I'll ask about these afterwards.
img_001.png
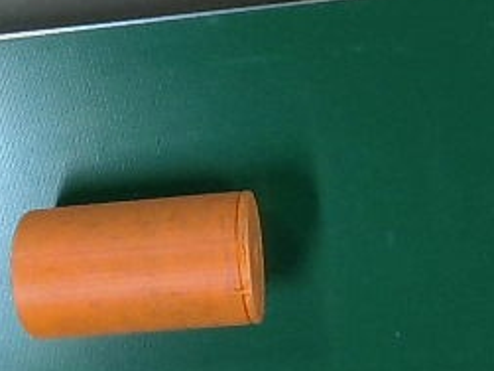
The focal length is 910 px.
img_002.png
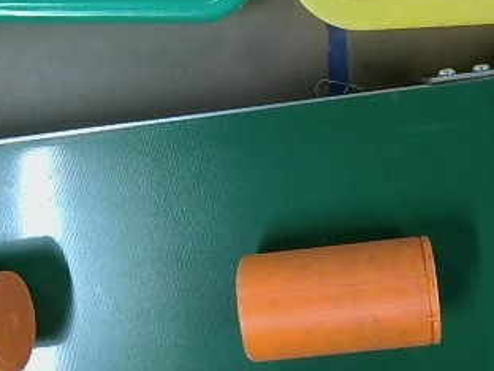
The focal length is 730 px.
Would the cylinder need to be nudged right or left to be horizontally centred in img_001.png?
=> right
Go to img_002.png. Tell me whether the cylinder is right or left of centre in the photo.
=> right
